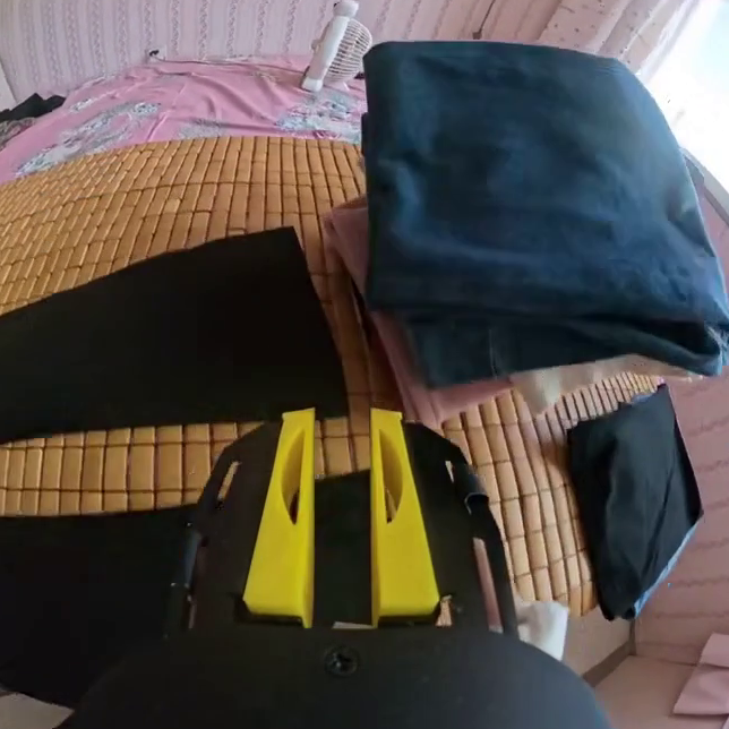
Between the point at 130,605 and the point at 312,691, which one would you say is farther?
the point at 130,605

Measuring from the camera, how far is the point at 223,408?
296 millimetres

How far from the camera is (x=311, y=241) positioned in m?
0.46

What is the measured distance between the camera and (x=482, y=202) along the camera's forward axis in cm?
21.7

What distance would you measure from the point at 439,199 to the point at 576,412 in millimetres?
388

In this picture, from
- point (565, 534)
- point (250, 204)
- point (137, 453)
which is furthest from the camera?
point (250, 204)

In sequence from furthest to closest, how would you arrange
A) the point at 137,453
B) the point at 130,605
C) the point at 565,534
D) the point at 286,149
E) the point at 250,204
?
the point at 286,149 > the point at 250,204 > the point at 565,534 > the point at 137,453 > the point at 130,605

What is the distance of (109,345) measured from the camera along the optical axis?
0.955ft

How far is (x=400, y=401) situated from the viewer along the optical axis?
353 millimetres

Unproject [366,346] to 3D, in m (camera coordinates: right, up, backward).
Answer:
(0.002, 0.021, -0.379)

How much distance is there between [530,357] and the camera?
0.802ft

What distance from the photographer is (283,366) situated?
13.24 inches

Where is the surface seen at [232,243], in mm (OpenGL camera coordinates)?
(-180, 173, -410)

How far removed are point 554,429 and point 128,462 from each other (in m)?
0.52

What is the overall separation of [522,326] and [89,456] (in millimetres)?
407

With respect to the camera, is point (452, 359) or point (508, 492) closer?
point (452, 359)

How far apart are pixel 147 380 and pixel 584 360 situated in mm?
416

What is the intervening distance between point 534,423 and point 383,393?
219mm

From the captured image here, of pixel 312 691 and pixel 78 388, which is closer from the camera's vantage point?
pixel 312 691

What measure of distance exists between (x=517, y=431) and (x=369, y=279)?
0.923 feet

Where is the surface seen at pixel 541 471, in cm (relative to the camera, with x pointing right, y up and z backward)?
(23.1, -12.9, -35.9)

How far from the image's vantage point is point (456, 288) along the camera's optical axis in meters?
0.21

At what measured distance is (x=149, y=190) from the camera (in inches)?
17.64
